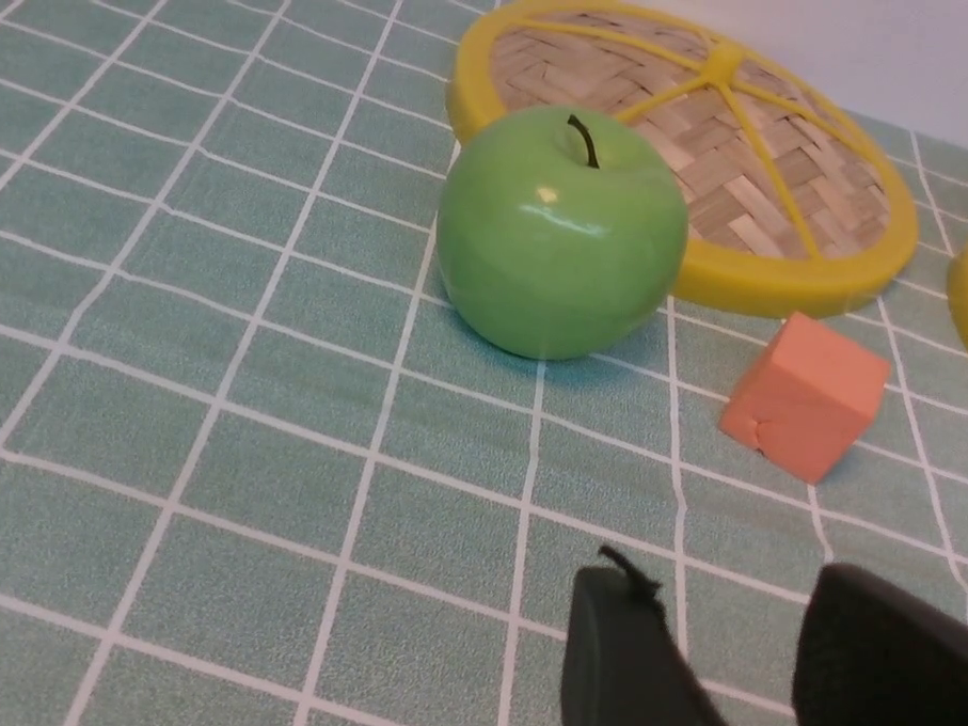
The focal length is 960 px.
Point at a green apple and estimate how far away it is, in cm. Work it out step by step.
Location: (560, 238)
Edge pixels: (439, 214), (683, 254)
Span in pixels = sqrt((683 - 439)^2 + (254 - 214)^2) = 247 px
Real span ≈ 7.7 cm
Distance from the camera = focal length * real span / span in pixels = 960 * 7.7 / 247 = 29.9 cm
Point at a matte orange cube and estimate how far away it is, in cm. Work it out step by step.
Location: (802, 407)
Edge pixels: (769, 459), (845, 338)
Span in pixels = sqrt((845 - 769)^2 + (459 - 338)^2) = 143 px
Real span ≈ 4.7 cm
Distance from the camera = focal length * real span / span in pixels = 960 * 4.7 / 143 = 31.6 cm
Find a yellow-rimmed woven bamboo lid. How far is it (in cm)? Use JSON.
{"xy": [793, 185], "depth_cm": 40.6}
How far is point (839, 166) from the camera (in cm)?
43.0
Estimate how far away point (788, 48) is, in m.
0.524
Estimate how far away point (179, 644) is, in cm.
22.8
